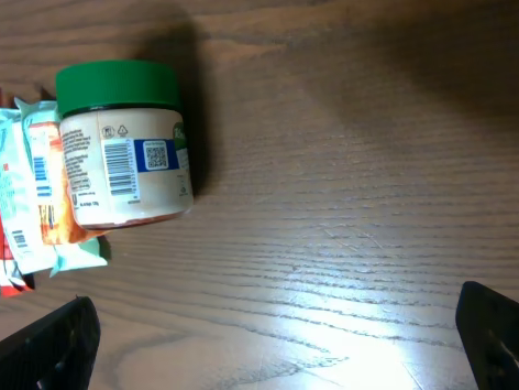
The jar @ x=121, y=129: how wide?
around 6.2 cm
